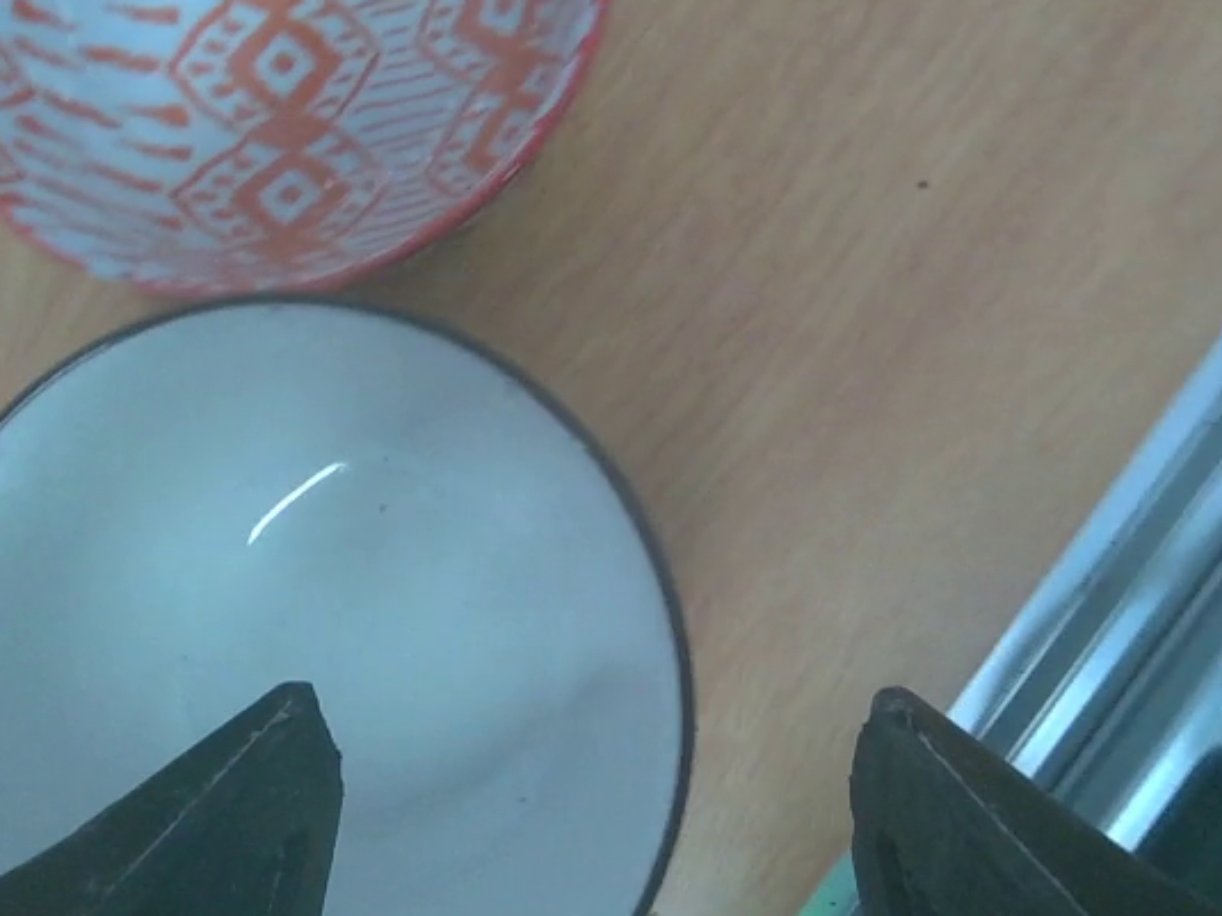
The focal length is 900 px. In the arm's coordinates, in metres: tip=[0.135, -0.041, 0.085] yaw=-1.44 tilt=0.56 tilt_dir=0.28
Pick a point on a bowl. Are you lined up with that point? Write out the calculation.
Bowl: at (215, 85)
Going straight down, the gripper lands at: (640, 635)
Error right in the image ≈ -0.086 m
Error up in the image ≈ 0.112 m
Image right, in the arm's axes = (cos(yaw), sin(yaw)) = (cos(-1.44), sin(-1.44)) = (0.130, -0.991)
Image up, in the arm's axes = (-sin(yaw), cos(yaw)) = (0.991, 0.130)
Move = error right · image right + error up · image up = -0.086 · (0.130, -0.991) + 0.112 · (0.991, 0.130) = (0.100, 0.100) m
Target = tip + move = (0.135, -0.041) + (0.100, 0.100) = (0.235, 0.059) m
Length of the move = √(0.100² + 0.100²) = 0.141 m
Lined up (within 0.02 m)? 0.141 ≥ 0.02, so no
